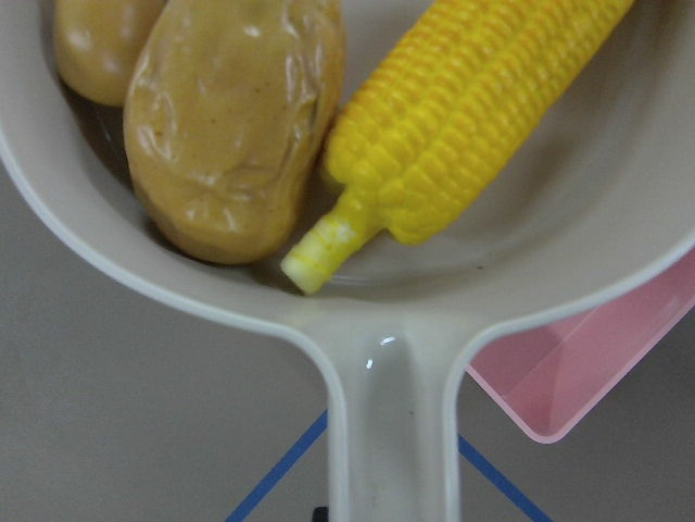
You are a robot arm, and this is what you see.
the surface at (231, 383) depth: 41 cm.
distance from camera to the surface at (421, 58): 14 cm.
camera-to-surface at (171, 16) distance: 13 cm.
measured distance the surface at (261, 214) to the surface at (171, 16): 6 cm.
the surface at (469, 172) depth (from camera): 14 cm.
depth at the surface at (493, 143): 15 cm.
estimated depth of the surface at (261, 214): 14 cm.
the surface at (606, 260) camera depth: 14 cm.
